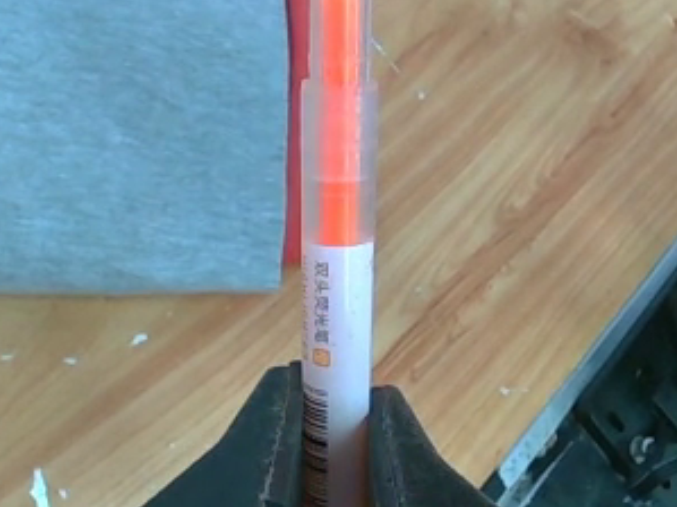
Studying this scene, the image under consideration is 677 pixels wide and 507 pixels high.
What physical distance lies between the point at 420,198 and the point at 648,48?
0.214 metres

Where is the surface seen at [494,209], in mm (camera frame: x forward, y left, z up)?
(426, -75, 21)

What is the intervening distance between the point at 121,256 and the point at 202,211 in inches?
1.37

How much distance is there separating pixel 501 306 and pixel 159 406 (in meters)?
0.168

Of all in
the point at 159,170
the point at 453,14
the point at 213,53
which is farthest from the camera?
the point at 453,14

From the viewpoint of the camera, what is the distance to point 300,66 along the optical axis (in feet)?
1.175

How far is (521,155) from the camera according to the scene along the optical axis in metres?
0.448

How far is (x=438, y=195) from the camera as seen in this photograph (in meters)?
0.412

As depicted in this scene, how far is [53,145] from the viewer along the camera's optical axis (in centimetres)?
29.7

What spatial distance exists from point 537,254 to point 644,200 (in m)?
0.090

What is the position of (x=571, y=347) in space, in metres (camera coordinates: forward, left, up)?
(0.418, -0.111, -0.045)

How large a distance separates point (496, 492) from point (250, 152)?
0.573 ft

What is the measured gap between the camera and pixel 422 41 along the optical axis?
0.442 metres

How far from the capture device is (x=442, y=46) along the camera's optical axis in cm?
44.8

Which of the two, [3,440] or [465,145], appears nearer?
[3,440]

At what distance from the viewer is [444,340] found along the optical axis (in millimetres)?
385

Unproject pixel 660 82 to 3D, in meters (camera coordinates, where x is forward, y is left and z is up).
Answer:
(0.522, -0.189, 0.100)

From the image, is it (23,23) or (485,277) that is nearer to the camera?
(23,23)

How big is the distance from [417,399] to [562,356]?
8.6cm

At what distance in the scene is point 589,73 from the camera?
494mm

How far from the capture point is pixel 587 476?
395mm

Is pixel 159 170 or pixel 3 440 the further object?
pixel 159 170

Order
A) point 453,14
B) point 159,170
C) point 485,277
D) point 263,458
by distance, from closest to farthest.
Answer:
point 263,458 → point 159,170 → point 485,277 → point 453,14
